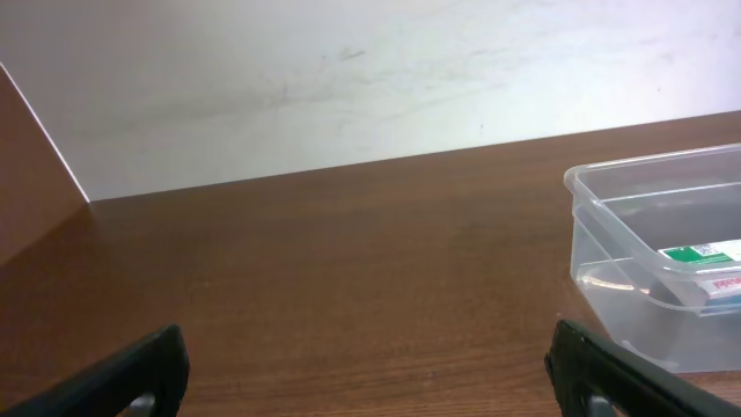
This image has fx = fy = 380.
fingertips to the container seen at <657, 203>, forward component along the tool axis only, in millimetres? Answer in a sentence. The remaining forward travel before the fingers are even with the container seen at <657, 203> is 206 mm.
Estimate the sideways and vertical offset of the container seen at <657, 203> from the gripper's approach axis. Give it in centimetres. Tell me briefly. You'd move 23.4 cm to the right and 5.8 cm down.
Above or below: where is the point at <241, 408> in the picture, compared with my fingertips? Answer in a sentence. In the picture, the point at <241, 408> is below the fingertips.
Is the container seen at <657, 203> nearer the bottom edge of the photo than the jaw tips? No.
